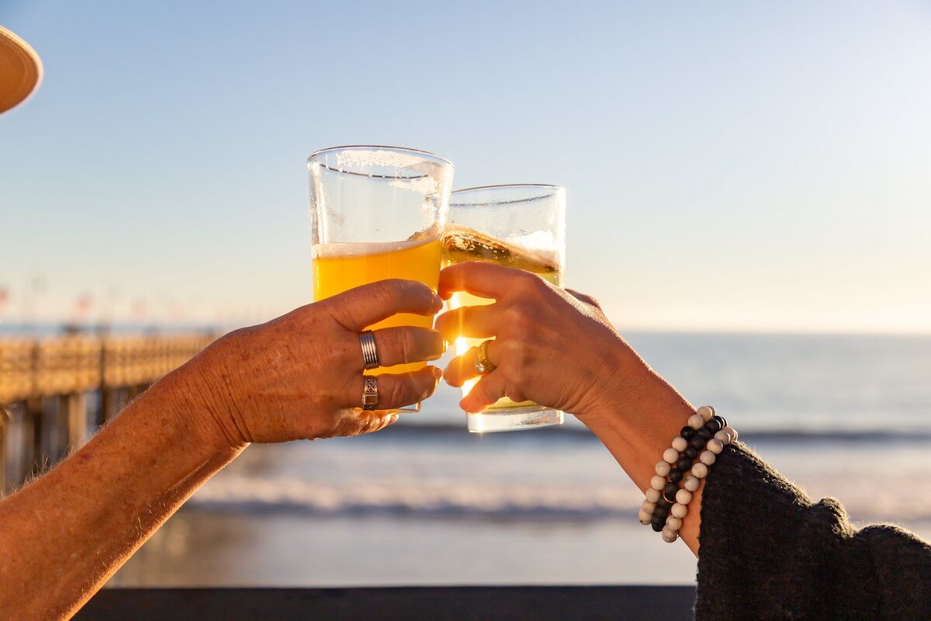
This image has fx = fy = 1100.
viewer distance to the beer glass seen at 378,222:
64.2 cm
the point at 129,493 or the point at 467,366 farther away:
the point at 467,366
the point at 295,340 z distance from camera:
58.1 cm
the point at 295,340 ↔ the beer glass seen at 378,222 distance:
9.9 cm
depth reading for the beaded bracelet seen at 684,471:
59.7 cm
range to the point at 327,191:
65.1 cm
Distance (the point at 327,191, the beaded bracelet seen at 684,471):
26.2 cm
